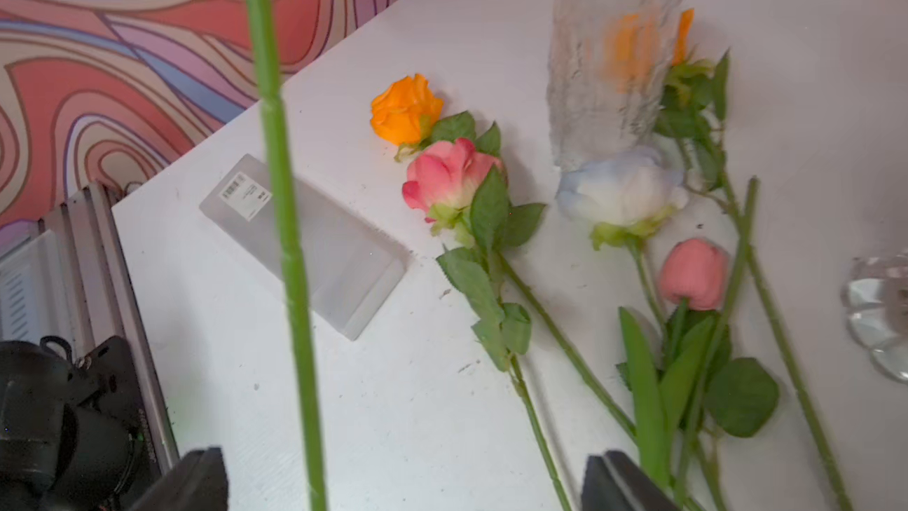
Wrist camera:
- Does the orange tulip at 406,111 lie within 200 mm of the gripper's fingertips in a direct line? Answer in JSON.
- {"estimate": false}
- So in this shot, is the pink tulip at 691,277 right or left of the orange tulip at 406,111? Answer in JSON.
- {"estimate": "right"}
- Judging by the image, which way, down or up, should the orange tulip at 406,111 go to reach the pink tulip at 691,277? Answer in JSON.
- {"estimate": "down"}
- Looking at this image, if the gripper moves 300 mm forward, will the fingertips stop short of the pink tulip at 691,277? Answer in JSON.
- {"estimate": false}
